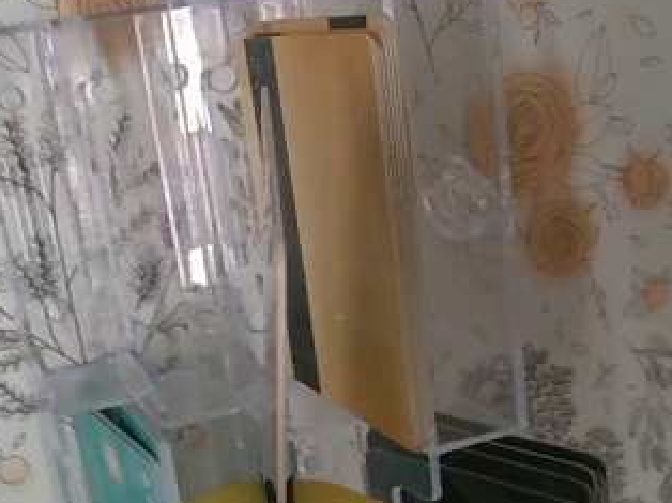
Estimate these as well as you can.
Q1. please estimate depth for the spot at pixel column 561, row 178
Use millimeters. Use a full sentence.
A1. In camera coordinates, the spot at pixel column 561, row 178 has a depth of 295 millimeters.

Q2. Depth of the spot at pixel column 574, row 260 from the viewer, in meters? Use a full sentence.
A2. In camera coordinates, the spot at pixel column 574, row 260 has a depth of 0.306 meters.

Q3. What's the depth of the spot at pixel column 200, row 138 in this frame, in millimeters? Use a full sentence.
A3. Looking through the camera, the spot at pixel column 200, row 138 is about 242 millimeters away.

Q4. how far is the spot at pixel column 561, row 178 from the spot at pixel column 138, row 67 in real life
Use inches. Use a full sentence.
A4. The distance of the spot at pixel column 138, row 67 from the spot at pixel column 561, row 178 is about 5.9 inches.

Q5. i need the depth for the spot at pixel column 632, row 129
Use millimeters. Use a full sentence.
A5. In this image, the depth of the spot at pixel column 632, row 129 is roughly 302 millimeters.

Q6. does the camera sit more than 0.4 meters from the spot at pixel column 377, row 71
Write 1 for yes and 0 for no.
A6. 0

